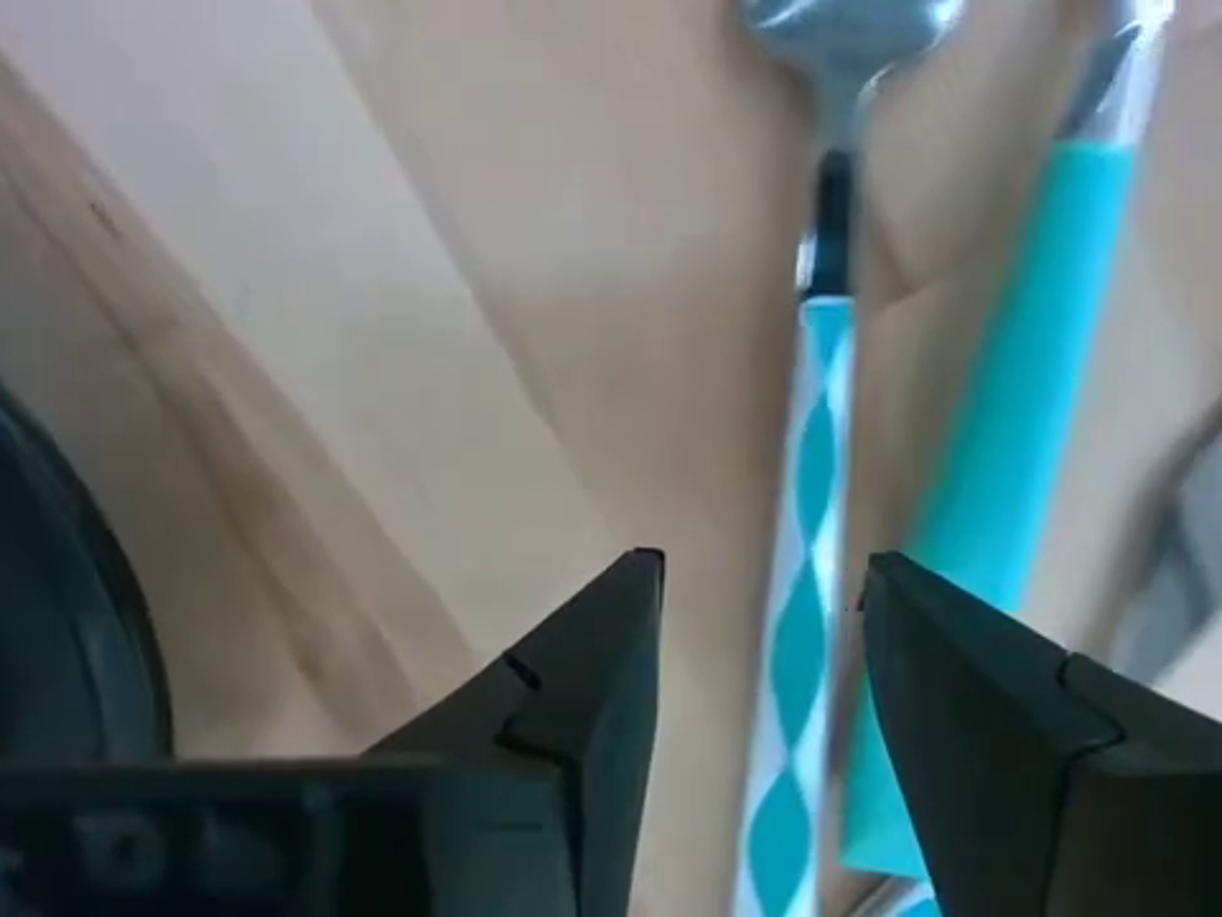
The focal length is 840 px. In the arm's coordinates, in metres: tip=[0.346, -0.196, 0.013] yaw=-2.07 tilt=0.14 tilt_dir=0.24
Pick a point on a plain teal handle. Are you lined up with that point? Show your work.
Plain teal handle: pixel (1009, 436)
Spot straight below the gripper: (777, 547)
Error right in the picture ≈ 0.032 m
Error up in the picture ≈ 0.019 m
Picture right, in the arm's axes = (cos(yaw), sin(yaw)) = (cos(-2.07), sin(-2.07)) = (-0.479, -0.878)
Picture up, in the arm's axes = (-sin(yaw), cos(yaw)) = (0.878, -0.479)
Move = error right × picture right + error up × picture up = 0.032 × (-0.479, -0.878) + 0.019 × (0.878, -0.479) = (0.001, -0.037) m
Target = tip + move = (0.346, -0.196) + (0.001, -0.037) = (0.347, -0.233) m
Length of the move = √(0.001² + (-0.037)²) = 0.037 m
Lined up (within 0.02 m)? 0.037 ≥ 0.02, so no
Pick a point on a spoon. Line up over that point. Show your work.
Spoon: pixel (800, 485)
Spot straight below the gripper: (777, 547)
Error right in the picture ≈ 0.003 m
Error up in the picture ≈ 0.009 m
Picture right, in the arm's axes = (cos(yaw), sin(yaw)) = (cos(-2.07), sin(-2.07)) = (-0.479, -0.878)
Picture up, in the arm's axes = (-sin(yaw), cos(yaw)) = (0.878, -0.479)
Move = error right × picture right + error up × picture up = 0.003 × (-0.479, -0.878) + 0.009 × (0.878, -0.479) = (0.006, -0.007) m
Target = tip + move = (0.346, -0.196) + (0.006, -0.007) = (0.352, -0.203) m
Length of the move = √(0.006² + (-0.007)²) = 0.009 m
Lined up before moving (within 0.02 m)? 0.009 < 0.02, so yes
